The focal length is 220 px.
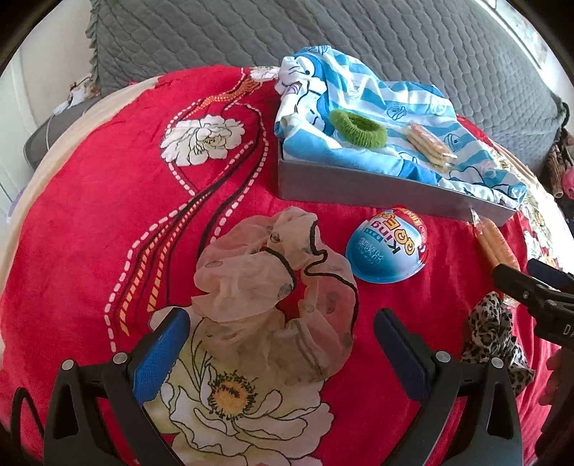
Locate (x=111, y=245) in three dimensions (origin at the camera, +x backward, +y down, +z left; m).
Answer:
(-0.126, -0.001, 0.125)

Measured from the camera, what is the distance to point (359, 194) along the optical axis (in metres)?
0.169

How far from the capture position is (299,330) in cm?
10.5

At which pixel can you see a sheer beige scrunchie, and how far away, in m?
(276, 298), 0.093 m

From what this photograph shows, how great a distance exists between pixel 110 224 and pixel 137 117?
0.561 ft

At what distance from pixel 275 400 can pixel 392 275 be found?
103mm

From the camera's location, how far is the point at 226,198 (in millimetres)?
164

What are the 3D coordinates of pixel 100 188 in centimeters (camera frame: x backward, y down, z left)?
(-14.8, -5.3, 16.8)

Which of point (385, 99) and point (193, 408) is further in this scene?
point (385, 99)

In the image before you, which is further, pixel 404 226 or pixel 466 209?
pixel 466 209

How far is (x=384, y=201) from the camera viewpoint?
0.567ft

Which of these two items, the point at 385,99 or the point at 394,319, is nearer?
the point at 394,319

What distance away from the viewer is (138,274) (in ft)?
0.395

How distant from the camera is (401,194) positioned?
0.536ft

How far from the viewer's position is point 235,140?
7.89 inches

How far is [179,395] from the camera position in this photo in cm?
9.2

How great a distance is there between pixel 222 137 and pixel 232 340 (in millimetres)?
192

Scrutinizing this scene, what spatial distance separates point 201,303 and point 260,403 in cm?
7.1
